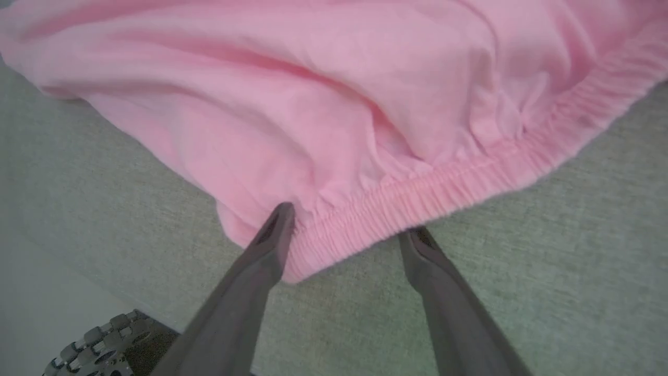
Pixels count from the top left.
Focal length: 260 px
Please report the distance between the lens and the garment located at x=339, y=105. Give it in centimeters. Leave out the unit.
9.9
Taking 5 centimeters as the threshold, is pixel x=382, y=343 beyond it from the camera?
yes
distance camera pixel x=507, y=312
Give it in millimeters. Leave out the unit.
86
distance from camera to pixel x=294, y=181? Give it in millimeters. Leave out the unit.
107
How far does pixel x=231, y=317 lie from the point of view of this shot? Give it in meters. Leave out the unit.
0.061
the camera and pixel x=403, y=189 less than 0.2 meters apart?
yes
